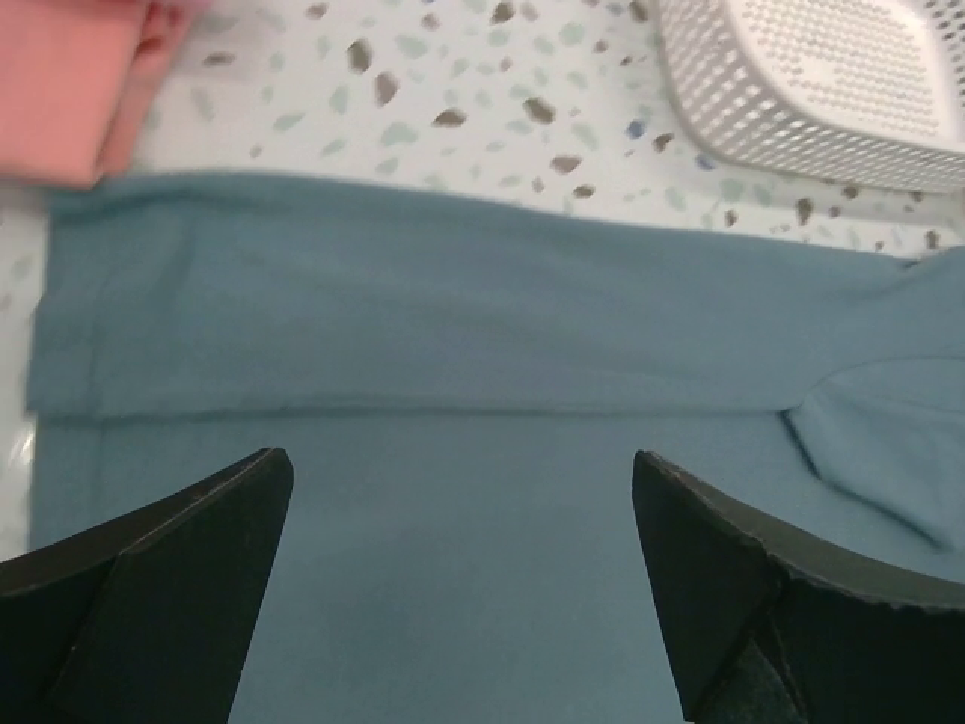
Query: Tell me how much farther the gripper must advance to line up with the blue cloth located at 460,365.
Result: approximately 12.9 centimetres
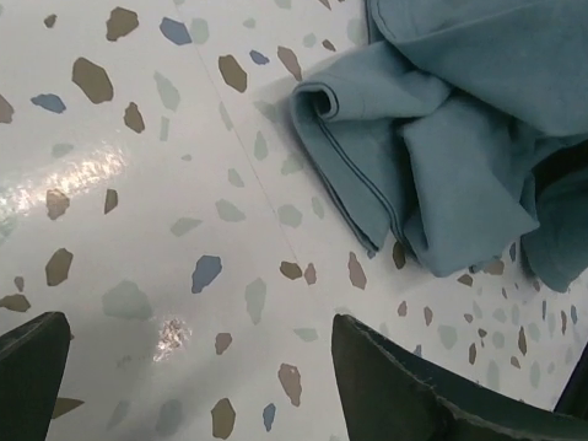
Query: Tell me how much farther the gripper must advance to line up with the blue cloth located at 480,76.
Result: approximately 14.8 centimetres
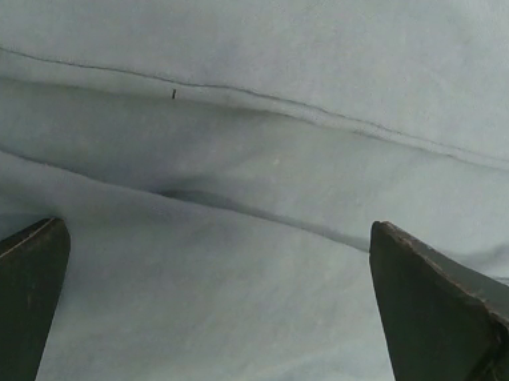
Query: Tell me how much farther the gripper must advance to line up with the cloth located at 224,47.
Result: approximately 5.4 centimetres
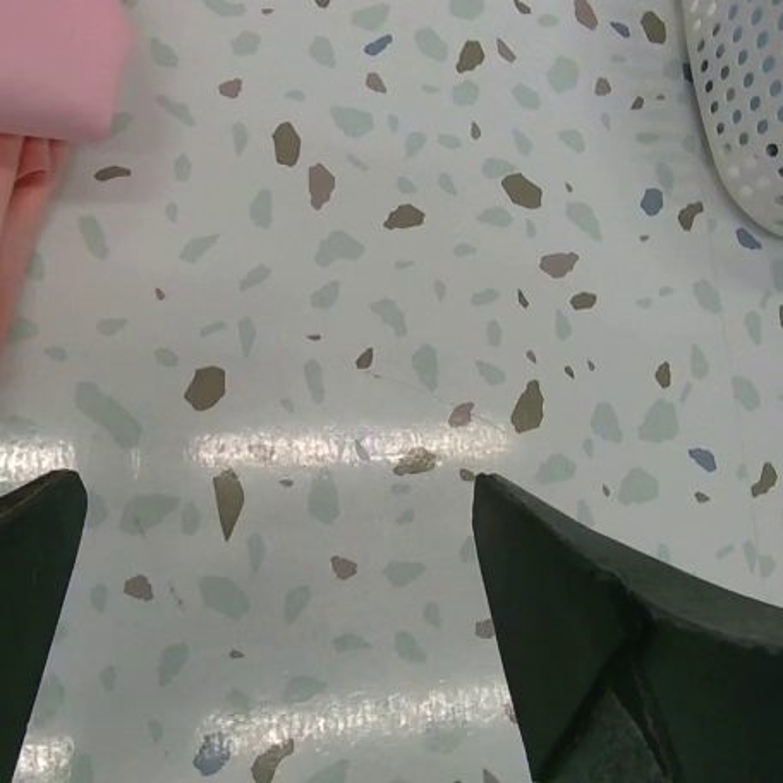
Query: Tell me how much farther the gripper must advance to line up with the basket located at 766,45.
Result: approximately 20.7 centimetres
